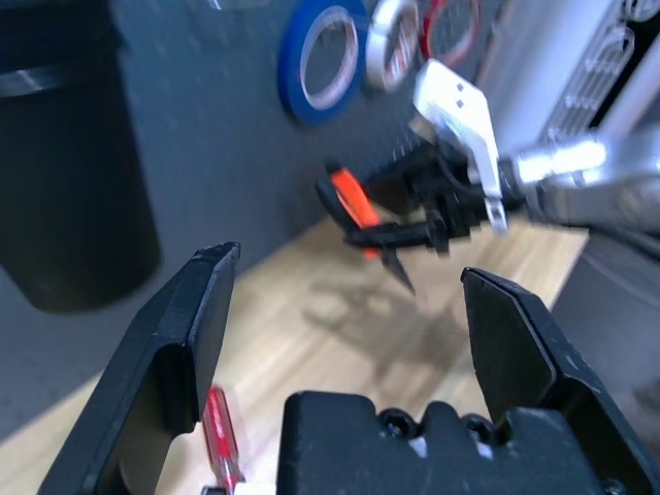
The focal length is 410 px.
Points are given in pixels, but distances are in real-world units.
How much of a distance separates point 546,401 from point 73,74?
0.534ft

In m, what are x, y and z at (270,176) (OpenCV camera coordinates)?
(-0.056, -0.071, 0.392)

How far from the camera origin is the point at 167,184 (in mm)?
302

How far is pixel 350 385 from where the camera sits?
1.269 ft

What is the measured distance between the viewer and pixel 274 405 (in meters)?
0.371

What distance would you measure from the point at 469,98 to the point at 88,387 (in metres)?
0.358

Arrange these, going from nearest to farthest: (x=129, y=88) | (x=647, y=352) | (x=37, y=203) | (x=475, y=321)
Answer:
(x=475, y=321), (x=37, y=203), (x=129, y=88), (x=647, y=352)

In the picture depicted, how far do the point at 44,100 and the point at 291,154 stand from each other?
283mm

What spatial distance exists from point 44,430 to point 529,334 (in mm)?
362

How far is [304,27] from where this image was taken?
0.327 meters

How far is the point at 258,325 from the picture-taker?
43.7 cm

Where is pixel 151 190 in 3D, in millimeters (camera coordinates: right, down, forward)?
(-128, -44, 294)

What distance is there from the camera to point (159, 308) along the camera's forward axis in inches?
3.45

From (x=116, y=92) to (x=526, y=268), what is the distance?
0.483m

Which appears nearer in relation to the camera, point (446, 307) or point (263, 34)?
point (263, 34)

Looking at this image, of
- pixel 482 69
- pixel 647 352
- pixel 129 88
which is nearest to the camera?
pixel 129 88

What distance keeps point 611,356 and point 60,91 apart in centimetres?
130.3

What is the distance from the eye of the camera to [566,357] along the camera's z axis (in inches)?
3.15

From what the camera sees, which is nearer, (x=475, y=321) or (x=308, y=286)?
(x=475, y=321)

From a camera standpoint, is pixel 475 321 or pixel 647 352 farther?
pixel 647 352

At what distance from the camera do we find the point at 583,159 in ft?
0.886

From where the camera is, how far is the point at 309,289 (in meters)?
0.474

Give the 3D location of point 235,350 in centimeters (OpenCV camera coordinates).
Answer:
(-9.5, 10.1, 41.5)
